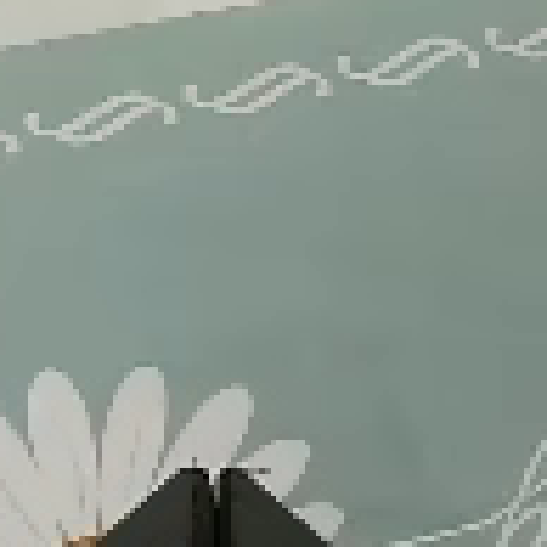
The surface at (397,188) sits 0.313 m from the camera.
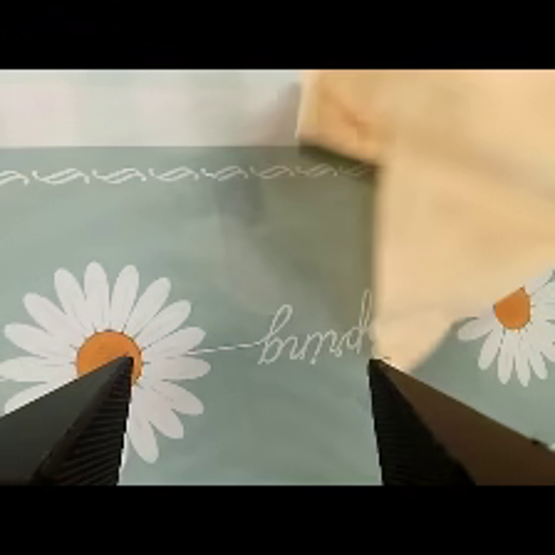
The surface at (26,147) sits 0.345 m from the camera.
